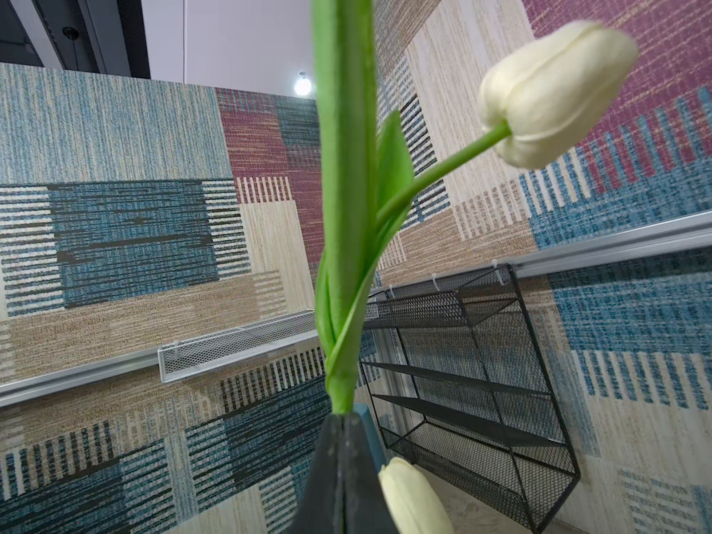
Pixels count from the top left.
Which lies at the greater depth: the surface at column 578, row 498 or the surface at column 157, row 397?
surface at column 157, row 397
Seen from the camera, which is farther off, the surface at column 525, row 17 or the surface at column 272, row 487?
surface at column 272, row 487
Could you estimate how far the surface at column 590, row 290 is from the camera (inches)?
16.6
